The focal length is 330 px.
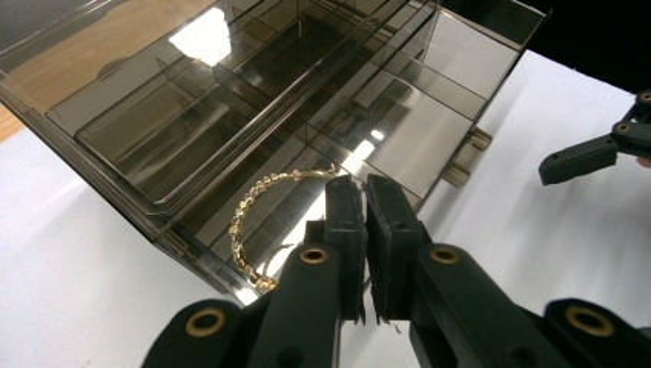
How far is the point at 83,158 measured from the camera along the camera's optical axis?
0.127 meters

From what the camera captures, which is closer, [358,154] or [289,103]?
[289,103]

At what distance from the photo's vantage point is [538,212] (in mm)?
240

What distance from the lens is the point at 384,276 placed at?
8.0 cm

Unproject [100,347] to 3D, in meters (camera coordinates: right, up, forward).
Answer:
(-0.129, -0.094, 0.190)

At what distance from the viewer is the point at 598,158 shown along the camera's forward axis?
196mm

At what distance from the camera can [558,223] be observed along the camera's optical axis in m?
0.236

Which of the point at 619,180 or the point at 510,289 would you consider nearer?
the point at 510,289

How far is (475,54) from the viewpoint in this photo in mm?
308

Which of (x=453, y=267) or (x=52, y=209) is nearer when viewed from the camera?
(x=453, y=267)

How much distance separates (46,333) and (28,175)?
0.381 ft

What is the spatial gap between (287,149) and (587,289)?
213 millimetres

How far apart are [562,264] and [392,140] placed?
0.146 metres

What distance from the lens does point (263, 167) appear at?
0.504 feet

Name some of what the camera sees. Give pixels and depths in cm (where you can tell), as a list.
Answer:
- white table [76, 269]: 20.9 cm
- gold beaded chain bracelet [247, 223]
- smoky transparent plastic compartment box [191, 115]

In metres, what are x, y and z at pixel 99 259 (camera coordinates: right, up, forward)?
(-0.146, -0.049, 0.212)

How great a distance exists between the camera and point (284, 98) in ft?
0.486

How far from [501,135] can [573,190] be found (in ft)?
0.216
